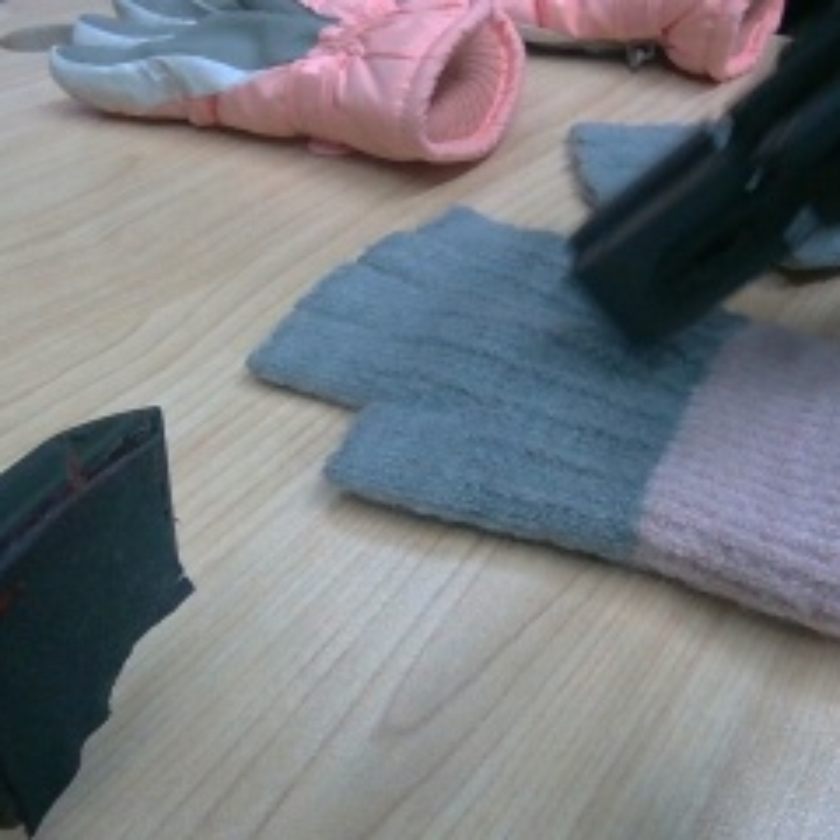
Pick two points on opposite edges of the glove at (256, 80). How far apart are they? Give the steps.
Actual span ≈ 19.0 cm
Endpoints: (54, 80), (519, 80)
Span in the image = 519 − 54 = 465 px
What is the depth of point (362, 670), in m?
0.135
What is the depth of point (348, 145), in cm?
28.5
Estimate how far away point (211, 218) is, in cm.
25.7
